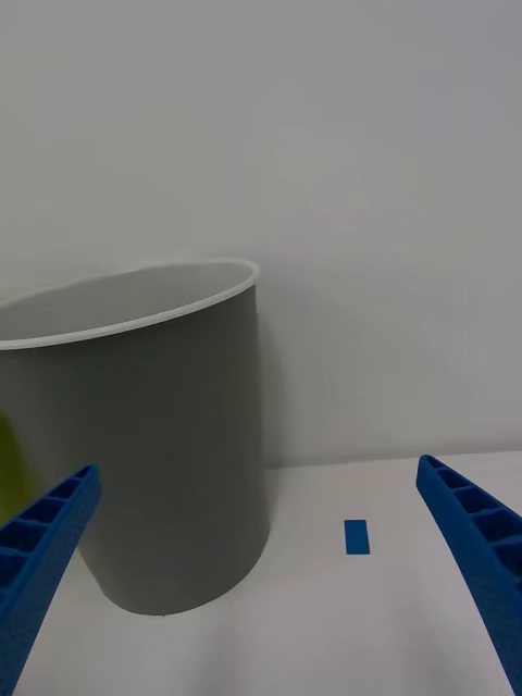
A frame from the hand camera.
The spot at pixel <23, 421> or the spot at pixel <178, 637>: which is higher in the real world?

the spot at pixel <23, 421>

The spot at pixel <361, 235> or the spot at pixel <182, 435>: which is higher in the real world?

the spot at pixel <361, 235>

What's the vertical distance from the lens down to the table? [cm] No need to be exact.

roughly 28 cm

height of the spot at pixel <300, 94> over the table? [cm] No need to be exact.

roughly 35 cm

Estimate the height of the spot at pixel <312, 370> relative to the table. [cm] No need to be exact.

roughly 11 cm

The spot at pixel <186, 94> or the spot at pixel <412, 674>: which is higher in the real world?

the spot at pixel <186, 94>

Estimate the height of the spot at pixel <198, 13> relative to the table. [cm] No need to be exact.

roughly 41 cm

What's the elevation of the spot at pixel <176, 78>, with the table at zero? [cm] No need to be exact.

roughly 37 cm

